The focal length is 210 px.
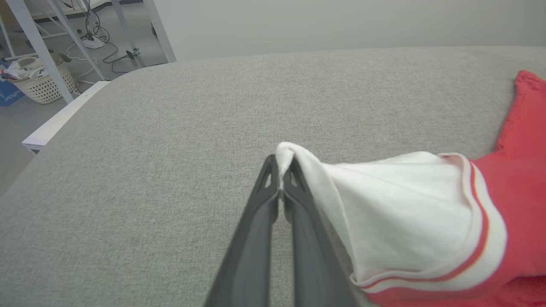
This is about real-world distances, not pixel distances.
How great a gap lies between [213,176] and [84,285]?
0.12 metres

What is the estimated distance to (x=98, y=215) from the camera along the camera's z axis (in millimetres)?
178

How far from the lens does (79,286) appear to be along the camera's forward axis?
0.14 metres

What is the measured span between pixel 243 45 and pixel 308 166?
59.9cm

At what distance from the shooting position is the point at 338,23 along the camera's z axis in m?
0.55

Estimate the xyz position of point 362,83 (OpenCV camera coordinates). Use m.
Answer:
(0.122, -0.085, 0.279)

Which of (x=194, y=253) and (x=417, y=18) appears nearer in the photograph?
(x=194, y=253)

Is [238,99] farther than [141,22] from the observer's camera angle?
No

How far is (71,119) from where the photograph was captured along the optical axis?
1.007ft

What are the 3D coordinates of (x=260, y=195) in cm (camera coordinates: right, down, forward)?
(-0.4, 1.8, 7.8)

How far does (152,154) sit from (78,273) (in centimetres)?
11.5

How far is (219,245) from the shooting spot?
6.18 inches

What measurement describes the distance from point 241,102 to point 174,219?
158 millimetres

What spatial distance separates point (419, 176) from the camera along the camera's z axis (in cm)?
11.1

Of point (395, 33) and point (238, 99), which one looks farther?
point (395, 33)

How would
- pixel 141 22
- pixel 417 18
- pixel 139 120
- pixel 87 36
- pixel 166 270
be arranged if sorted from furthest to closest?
1. pixel 141 22
2. pixel 87 36
3. pixel 417 18
4. pixel 139 120
5. pixel 166 270

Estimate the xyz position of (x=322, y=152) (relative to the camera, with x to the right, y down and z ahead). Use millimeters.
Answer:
(49, 5, 205)

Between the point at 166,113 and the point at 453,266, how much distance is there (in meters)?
0.30

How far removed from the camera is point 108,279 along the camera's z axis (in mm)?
146

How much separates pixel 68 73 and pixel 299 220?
4.796 ft

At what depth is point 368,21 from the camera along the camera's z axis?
0.54 metres

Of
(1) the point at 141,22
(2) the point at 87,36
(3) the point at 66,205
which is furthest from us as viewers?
(1) the point at 141,22

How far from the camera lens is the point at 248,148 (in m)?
0.21
